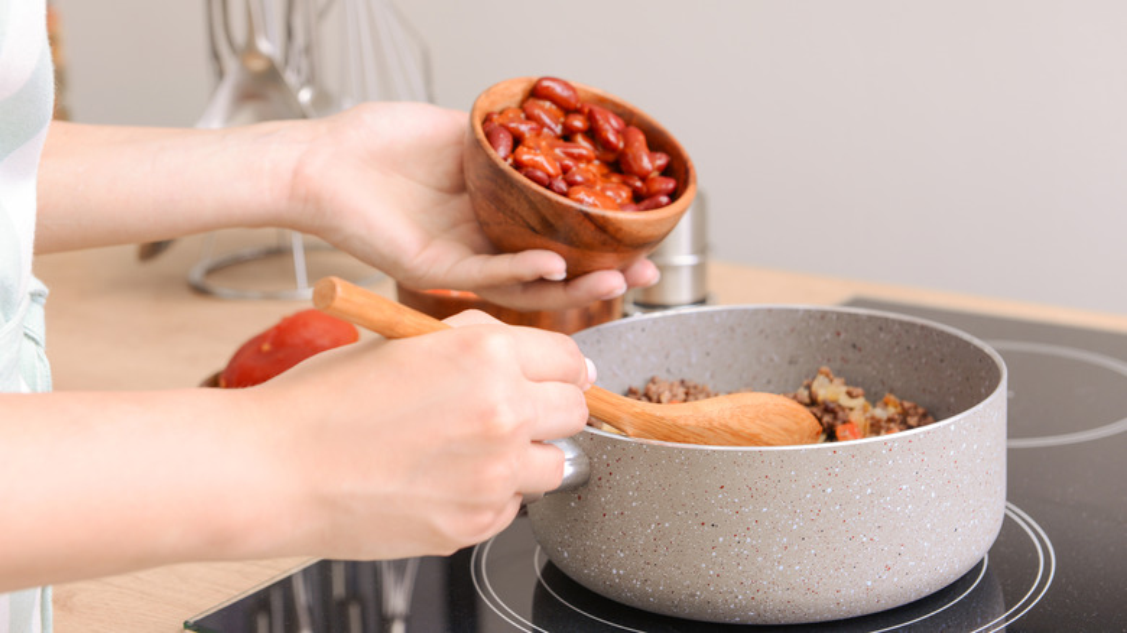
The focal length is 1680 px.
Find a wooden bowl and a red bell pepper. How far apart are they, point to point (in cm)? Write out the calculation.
Wooden bowl: at (556, 213), depth ≈ 92.1 cm
Red bell pepper: at (285, 347), depth ≈ 106.9 cm
Gap in the image plane ≈ 18.9 cm
Depth gap = 106.9 − 92.1 = 14.8 cm
Distance = √(gap in the image plane² + depth gap²) = √(18.9² + 14.8²) = 24.0 cm
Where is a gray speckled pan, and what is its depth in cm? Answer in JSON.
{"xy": [788, 493], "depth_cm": 78.0}
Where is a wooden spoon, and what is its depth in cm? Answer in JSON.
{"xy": [609, 403], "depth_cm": 82.7}
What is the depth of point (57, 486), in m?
0.666
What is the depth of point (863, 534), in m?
0.791
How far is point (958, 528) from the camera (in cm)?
81.5
